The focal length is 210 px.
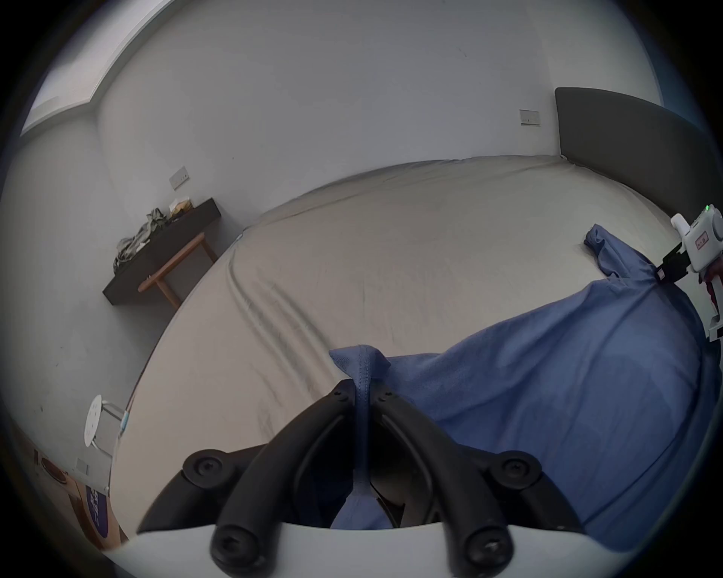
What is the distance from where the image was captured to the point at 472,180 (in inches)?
24.89

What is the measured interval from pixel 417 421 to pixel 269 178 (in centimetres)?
128.5

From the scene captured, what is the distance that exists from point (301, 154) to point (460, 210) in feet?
2.96

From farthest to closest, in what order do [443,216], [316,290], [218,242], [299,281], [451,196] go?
1. [218,242]
2. [451,196]
3. [443,216]
4. [299,281]
5. [316,290]

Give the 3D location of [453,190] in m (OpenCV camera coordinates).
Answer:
(0.291, -0.315, 0.590)

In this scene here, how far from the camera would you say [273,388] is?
24.4cm

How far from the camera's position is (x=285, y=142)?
2.959 feet

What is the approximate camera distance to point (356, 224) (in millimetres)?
561

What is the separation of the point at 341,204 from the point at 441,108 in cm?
79.2

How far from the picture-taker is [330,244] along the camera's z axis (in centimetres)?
51.2

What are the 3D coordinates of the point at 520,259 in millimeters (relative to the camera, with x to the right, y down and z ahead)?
(266, -52, 293)

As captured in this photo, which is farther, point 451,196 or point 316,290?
point 451,196

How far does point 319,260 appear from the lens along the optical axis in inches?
18.30

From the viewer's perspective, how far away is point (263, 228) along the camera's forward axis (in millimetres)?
838

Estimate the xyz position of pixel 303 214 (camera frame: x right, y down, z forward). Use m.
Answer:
(-0.233, -0.303, 0.801)

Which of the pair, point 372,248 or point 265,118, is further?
point 265,118

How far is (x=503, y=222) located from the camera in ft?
1.26

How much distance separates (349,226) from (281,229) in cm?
32.6

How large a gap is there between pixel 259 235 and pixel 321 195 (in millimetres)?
357

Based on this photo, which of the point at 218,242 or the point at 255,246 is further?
the point at 218,242

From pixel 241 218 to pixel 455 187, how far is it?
3.946 feet

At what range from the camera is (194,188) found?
0.99 metres

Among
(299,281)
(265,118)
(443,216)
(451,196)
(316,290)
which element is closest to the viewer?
(316,290)
